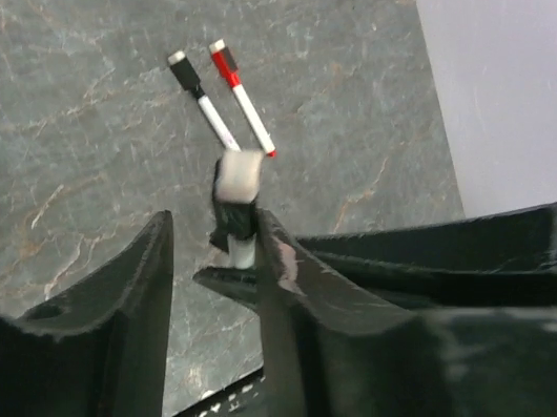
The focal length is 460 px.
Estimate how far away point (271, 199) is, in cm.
41.3
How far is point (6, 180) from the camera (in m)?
0.271
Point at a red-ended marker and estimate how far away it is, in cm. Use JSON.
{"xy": [221, 55], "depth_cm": 38.9}
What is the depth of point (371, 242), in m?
0.156
